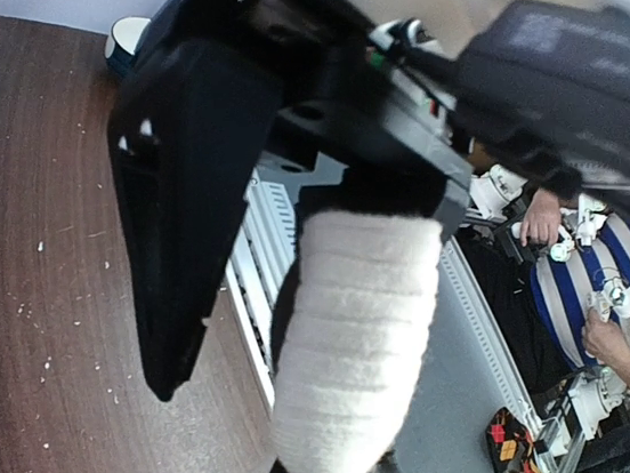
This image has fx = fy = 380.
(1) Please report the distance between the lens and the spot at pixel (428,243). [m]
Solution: 0.07 m.
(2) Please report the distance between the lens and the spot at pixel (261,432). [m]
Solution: 0.32 m.
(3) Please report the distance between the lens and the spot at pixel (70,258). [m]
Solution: 0.29 m.
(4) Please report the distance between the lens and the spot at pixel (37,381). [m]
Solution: 0.22 m.
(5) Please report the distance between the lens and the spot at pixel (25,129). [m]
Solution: 0.32 m.
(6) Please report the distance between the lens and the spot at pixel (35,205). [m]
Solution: 0.29 m.
